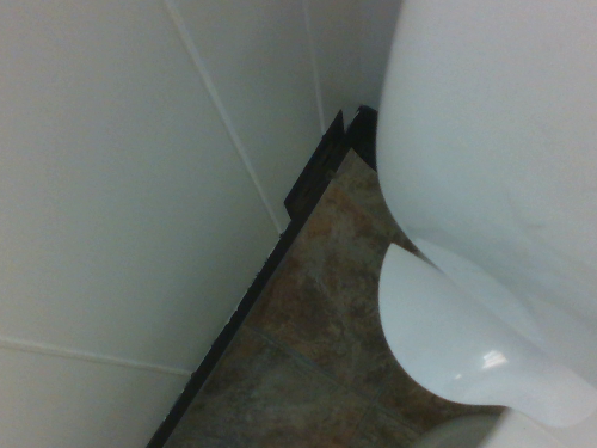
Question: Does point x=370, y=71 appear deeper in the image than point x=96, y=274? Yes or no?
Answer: yes

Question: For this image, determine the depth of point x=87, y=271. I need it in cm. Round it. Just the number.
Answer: 40

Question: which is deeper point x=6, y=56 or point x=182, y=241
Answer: point x=182, y=241

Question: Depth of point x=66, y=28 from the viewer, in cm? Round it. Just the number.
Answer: 28

